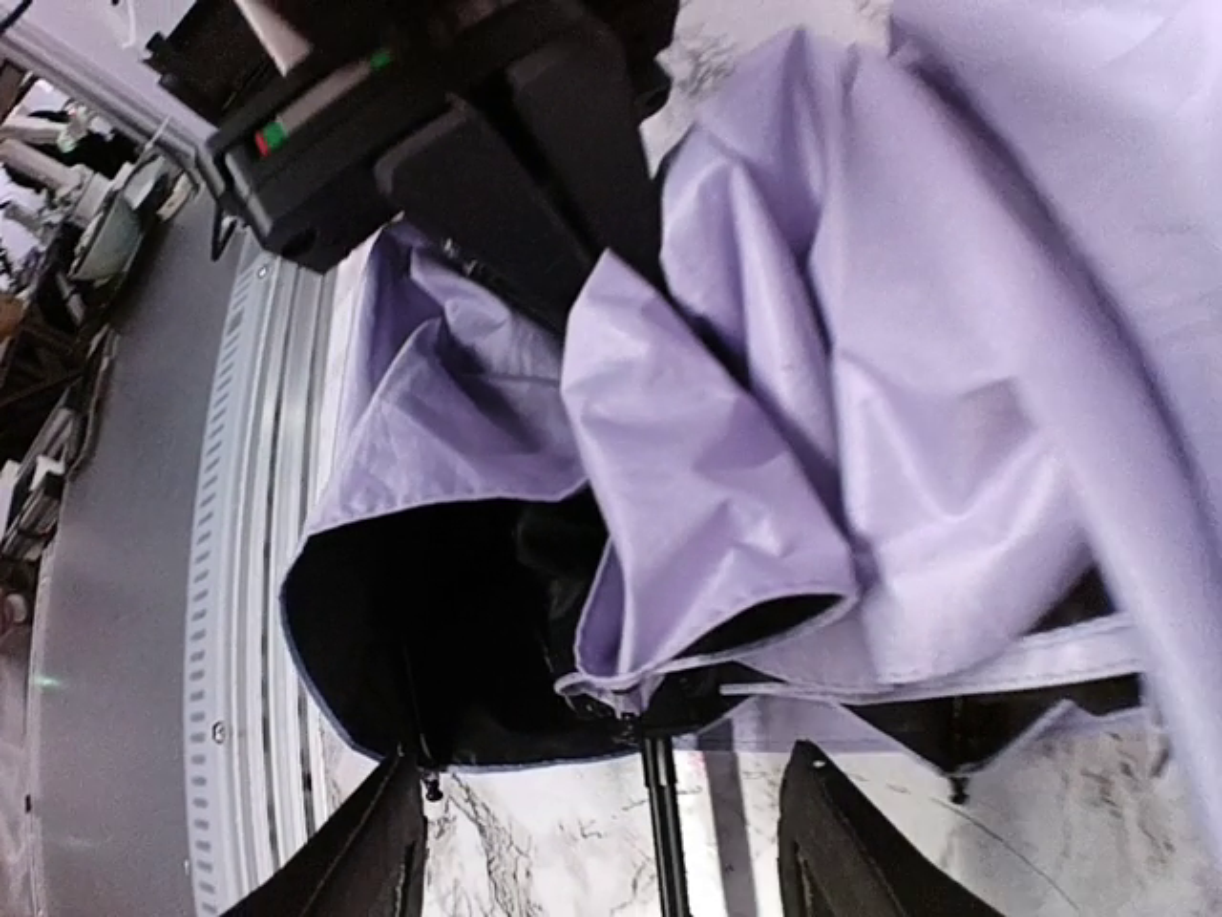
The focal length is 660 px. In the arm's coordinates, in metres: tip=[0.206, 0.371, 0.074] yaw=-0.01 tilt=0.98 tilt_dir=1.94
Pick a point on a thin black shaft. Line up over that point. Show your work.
Thin black shaft: at (655, 746)
Spot straight below the gripper: (727, 765)
Gap right in the image ≈ -0.005 m
Gap up in the image ≈ 0.007 m
Image right, in the arm's axes = (cos(yaw), sin(yaw)) = (cos(-0.01), sin(-0.01)) = (1.000, -0.010)
Image up, in the arm's axes = (-sin(yaw), cos(yaw)) = (0.010, 1.000)
Move = gap right × image right + gap up × image up = -0.005 × (1.000, -0.010) + 0.007 × (0.010, 1.000) = (-0.005, 0.007) m
New position = tip + move = (0.206, 0.371) + (-0.005, 0.007) = (0.201, 0.378) m
Distance to move = √((-0.005)² + 0.007²) = 0.009 m
Lined up before moving (within 0.02 m)? 0.009 < 0.02, so yes
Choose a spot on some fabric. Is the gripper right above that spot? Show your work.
Fabric: at (913, 390)
Spot straight below the gripper: (727, 765)
Gap right in the image ≈ 0.055 m
Gap up in the image ≈ 0.046 m
Image right, in the arm's axes = (cos(yaw), sin(yaw)) = (cos(-0.01), sin(-0.01)) = (1.000, -0.010)
Image up, in the arm's axes = (-sin(yaw), cos(yaw)) = (0.010, 1.000)
Move = gap right × image right + gap up × image up = 0.055 × (1.000, -0.010) + 0.046 × (0.010, 1.000) = (0.055, 0.045) m
New position = tip + move = (0.206, 0.371) + (0.055, 0.045) = (0.261, 0.416) m
Distance to move = √(0.055² + 0.045²) = 0.071 m
Lined up (within 0.02 m)? 0.071 ≥ 0.02, so no
